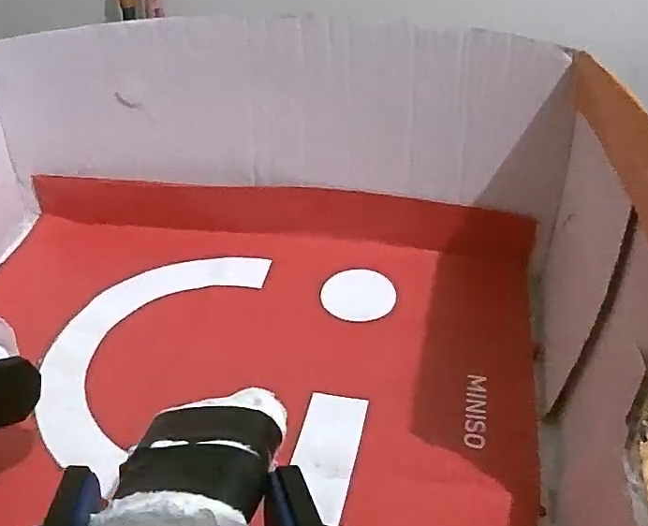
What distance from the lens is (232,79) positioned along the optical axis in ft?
0.807

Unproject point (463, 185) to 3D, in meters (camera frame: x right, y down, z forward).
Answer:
(0.062, -0.034, 0.250)

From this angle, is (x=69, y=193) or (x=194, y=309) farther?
(x=69, y=193)

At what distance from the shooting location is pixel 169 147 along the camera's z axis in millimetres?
268

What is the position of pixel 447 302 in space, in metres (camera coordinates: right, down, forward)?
(0.053, 0.016, 0.245)

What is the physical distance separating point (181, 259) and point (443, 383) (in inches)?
5.31

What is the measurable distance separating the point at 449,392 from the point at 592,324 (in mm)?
60

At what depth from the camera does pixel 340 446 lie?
0.614 ft

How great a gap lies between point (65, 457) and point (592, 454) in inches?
6.75

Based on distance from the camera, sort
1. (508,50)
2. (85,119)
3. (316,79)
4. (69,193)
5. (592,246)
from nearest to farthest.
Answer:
(592,246), (508,50), (316,79), (85,119), (69,193)

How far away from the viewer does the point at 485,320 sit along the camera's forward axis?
0.236 m

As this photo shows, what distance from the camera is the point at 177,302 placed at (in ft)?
0.805

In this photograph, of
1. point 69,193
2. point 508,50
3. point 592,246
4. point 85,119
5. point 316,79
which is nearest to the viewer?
point 592,246

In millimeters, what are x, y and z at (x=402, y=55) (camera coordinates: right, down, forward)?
(35, -84, 226)

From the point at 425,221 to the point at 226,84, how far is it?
0.107 m

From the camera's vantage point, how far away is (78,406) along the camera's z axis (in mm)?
194

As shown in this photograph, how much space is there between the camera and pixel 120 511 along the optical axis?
8.9 centimetres

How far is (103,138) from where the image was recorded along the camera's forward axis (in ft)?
0.882

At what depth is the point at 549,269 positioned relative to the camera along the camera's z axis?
9.57 inches

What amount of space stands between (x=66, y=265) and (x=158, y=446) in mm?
186

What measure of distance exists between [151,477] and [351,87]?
186 mm

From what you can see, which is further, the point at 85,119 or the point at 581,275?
the point at 85,119

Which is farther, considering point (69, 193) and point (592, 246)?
point (69, 193)
